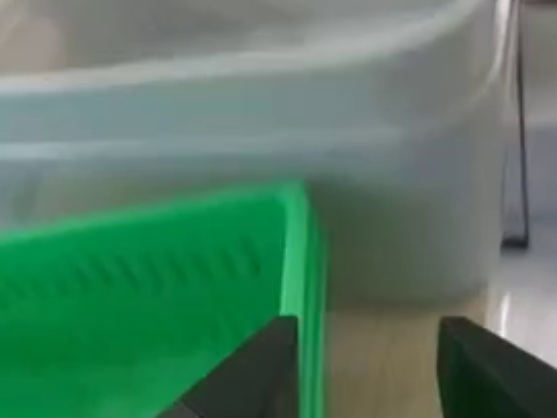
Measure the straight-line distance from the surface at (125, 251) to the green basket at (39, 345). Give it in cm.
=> 6.0cm
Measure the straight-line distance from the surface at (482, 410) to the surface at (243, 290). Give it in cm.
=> 11.5cm
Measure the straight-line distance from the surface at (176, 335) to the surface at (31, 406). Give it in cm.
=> 5.8cm
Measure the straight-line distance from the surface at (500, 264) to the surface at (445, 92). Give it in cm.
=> 26.0cm
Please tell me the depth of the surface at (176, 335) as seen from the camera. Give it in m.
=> Somewhere near 0.210m.
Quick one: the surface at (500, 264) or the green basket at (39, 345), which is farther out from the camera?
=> The surface at (500, 264) lies farther out.
